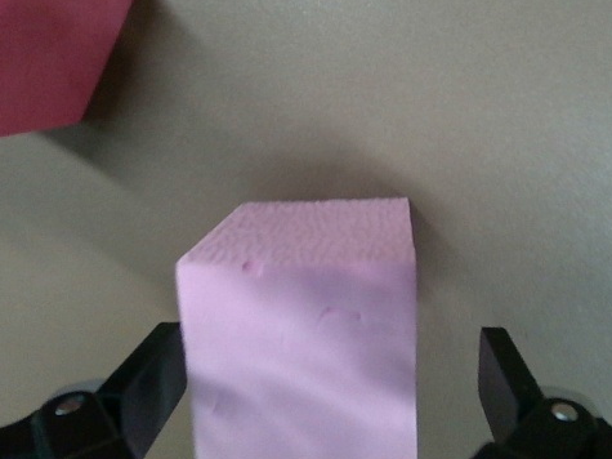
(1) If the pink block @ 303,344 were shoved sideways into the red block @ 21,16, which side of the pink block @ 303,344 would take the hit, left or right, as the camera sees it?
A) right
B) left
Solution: B)
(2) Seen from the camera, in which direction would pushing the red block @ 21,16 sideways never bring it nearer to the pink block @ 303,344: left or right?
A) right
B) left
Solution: B)
